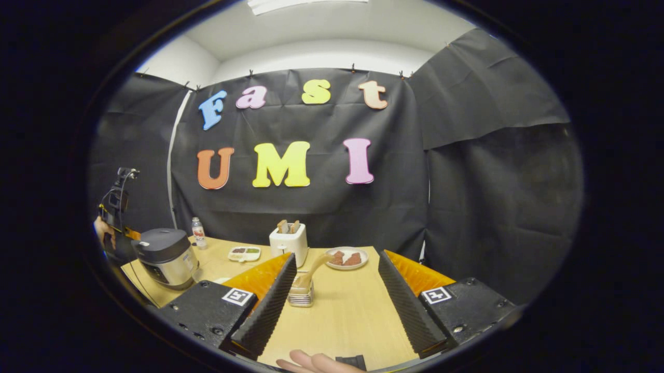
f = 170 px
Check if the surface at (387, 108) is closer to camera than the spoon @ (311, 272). No.
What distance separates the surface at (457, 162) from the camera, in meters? Roughly 0.690 meters.
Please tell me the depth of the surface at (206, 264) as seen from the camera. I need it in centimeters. Roughly 49.1 centimeters.
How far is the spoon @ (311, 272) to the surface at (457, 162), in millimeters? Roughly 875 millimeters.
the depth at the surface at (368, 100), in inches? Roughly 37.8 inches.
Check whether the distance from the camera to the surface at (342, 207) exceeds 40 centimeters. Yes.
